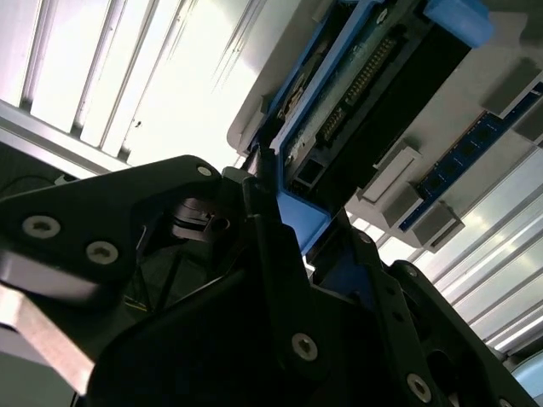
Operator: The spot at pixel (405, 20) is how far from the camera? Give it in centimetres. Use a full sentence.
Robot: The spot at pixel (405, 20) has a depth from the camera of 9.1 cm.
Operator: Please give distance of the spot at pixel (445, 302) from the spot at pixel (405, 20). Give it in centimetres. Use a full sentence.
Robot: The direct distance between the spot at pixel (445, 302) and the spot at pixel (405, 20) works out to 8.6 cm.
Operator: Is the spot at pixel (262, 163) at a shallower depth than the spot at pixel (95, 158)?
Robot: yes
